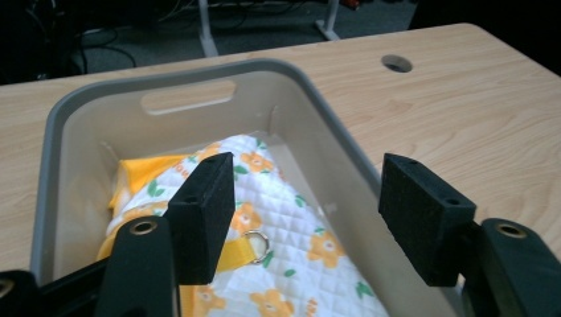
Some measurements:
Operator: I'd like the distance from the camera to the spot at pixel (103, 190).
Robot: 0.238 metres
Operator: How far does the spot at pixel (228, 295) lie from the point of view of this shot?
Robot: 0.191 metres
Operator: Please report the distance between the lens and the cloth at (291, 231).
Robot: 0.220 metres
Operator: Out of the spot at pixel (20, 101) and the spot at pixel (257, 250), which is closer in?
Robot: the spot at pixel (257, 250)
